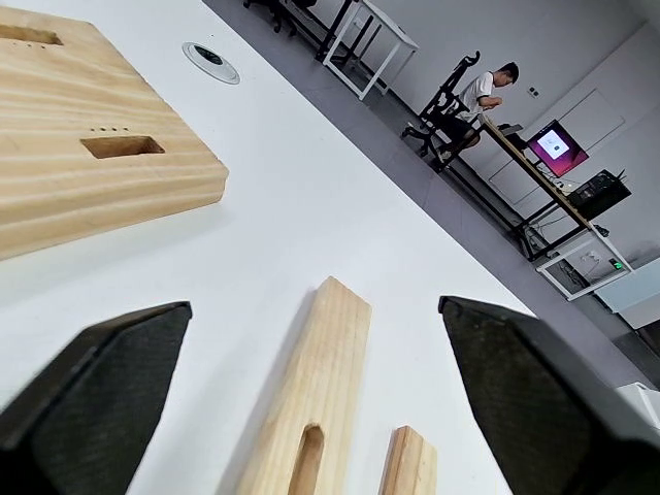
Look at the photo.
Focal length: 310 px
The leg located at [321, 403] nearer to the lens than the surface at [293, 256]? yes
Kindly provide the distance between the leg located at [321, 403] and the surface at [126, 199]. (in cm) 13.2 cm
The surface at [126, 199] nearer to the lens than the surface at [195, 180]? yes
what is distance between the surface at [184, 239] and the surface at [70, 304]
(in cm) 6.4 cm
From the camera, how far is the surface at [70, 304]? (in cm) 12.8 cm
